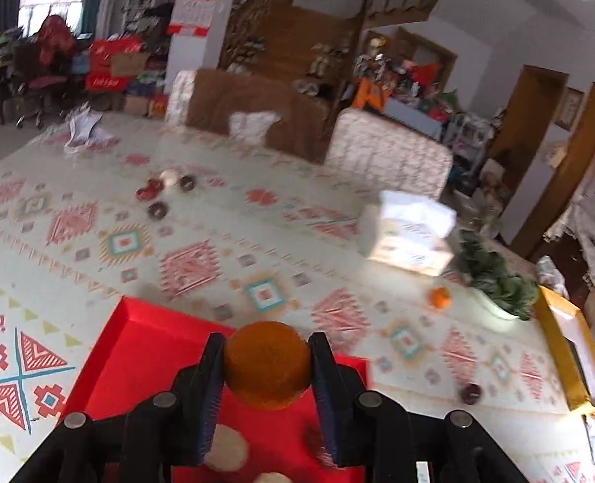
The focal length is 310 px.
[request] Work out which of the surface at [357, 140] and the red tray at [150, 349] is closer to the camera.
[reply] red tray at [150, 349]
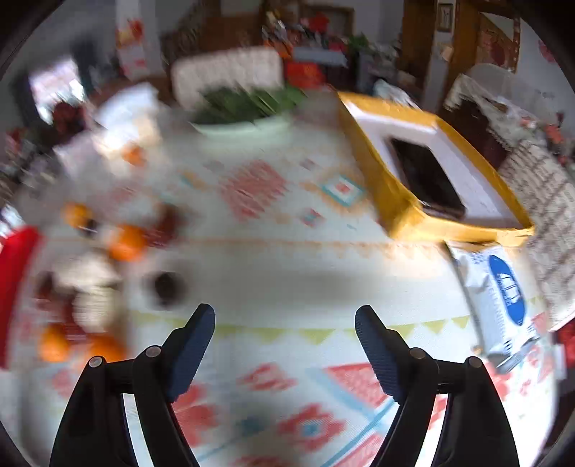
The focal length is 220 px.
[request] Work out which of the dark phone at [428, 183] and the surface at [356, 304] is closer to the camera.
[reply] surface at [356, 304]
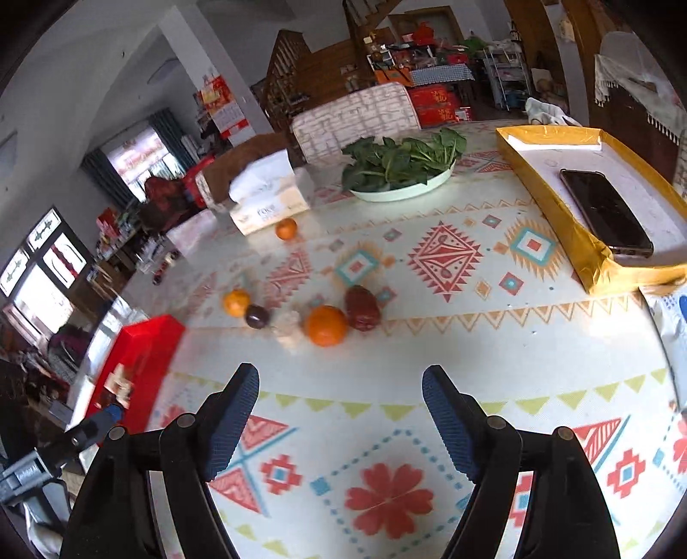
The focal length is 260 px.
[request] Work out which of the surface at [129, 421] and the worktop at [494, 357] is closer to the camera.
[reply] worktop at [494, 357]
